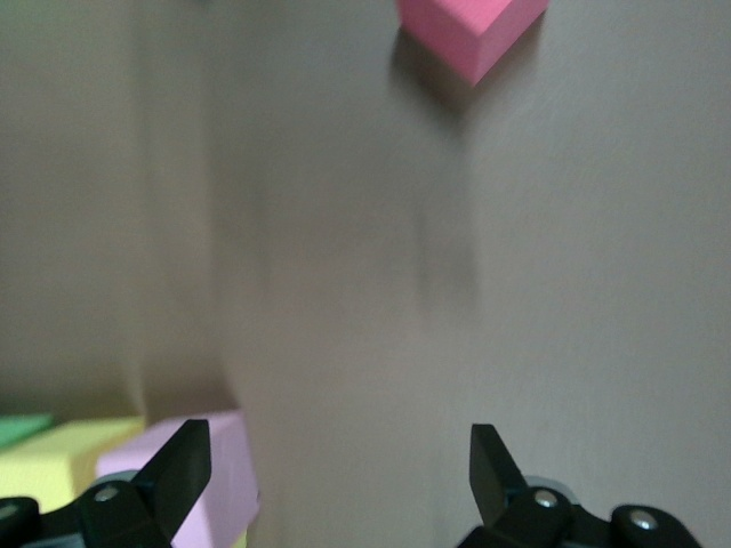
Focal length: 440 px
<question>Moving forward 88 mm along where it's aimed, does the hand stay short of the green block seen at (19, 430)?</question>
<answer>yes</answer>
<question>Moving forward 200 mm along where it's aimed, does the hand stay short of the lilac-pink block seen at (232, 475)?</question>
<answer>no</answer>
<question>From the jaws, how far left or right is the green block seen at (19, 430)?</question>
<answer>left 22.5 cm</answer>
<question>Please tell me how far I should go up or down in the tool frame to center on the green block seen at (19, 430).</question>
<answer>down 5.2 cm</answer>
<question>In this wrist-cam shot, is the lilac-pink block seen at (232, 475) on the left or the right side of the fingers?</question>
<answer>left</answer>
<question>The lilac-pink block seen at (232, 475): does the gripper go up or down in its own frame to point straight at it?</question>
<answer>down</answer>
